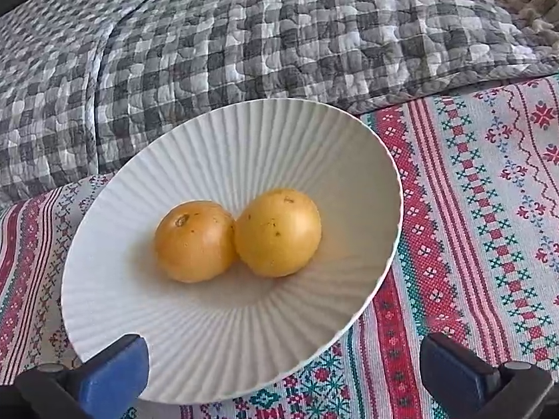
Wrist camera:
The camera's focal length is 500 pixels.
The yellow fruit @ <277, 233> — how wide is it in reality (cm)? Approximately 5.0 centimeters.
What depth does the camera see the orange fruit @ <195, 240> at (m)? About 0.276 meters from the camera.
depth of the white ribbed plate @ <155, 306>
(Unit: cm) Its depth is about 29.1 centimeters.
